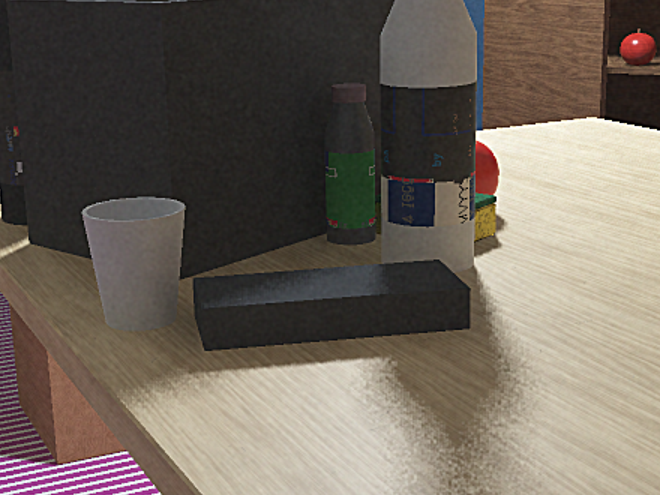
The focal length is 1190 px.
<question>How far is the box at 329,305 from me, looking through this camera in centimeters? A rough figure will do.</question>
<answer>80</answer>
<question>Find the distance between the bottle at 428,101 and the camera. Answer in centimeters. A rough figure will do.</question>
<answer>92</answer>
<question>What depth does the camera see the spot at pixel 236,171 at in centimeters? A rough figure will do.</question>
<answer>99</answer>
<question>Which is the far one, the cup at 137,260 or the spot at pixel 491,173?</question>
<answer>spot at pixel 491,173</answer>
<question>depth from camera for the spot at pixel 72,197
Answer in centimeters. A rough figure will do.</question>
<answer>102</answer>
